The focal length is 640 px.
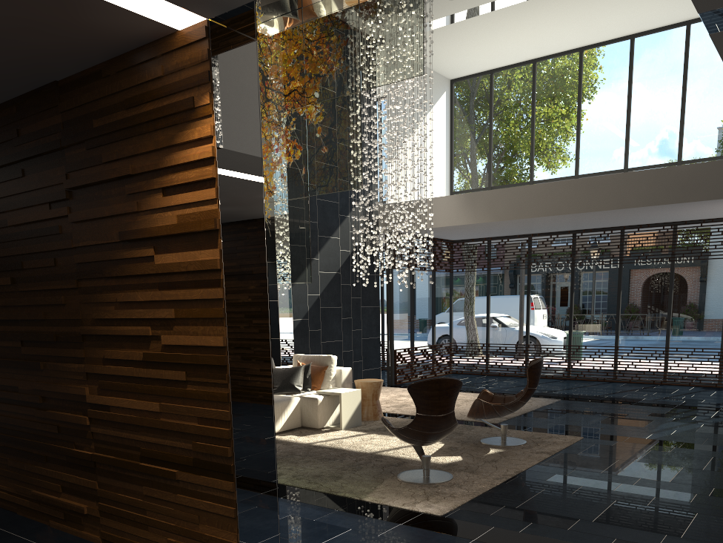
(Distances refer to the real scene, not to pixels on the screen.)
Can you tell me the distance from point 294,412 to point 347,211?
4.49 metres

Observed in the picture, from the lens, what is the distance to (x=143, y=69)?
3.56 m

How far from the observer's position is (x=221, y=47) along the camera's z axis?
333 cm

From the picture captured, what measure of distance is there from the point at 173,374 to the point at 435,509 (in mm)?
2201

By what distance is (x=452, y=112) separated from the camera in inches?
554

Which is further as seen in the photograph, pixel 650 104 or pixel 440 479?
pixel 650 104

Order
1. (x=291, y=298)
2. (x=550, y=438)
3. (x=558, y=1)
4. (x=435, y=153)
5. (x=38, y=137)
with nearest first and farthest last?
(x=38, y=137) < (x=550, y=438) < (x=291, y=298) < (x=558, y=1) < (x=435, y=153)

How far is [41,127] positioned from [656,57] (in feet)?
34.8

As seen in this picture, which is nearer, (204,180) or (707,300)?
(204,180)

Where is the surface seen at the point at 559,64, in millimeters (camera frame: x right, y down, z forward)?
(3617, -3640, 12807)

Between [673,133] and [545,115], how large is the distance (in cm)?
234

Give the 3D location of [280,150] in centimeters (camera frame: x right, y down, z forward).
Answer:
(-55, -80, 469)

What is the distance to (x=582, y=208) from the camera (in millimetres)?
10029

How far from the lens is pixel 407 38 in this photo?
4.10 metres

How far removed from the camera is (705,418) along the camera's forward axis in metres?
7.94

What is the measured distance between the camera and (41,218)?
417 cm

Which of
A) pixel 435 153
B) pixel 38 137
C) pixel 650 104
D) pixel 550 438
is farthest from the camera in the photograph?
pixel 435 153

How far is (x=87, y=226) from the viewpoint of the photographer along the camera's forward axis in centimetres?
390

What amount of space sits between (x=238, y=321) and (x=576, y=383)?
982cm

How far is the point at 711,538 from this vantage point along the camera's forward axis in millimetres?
3774

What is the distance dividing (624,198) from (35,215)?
8.02 metres

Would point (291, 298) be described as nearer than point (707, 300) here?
Yes

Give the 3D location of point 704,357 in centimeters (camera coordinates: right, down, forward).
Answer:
(590, 145, 1091)
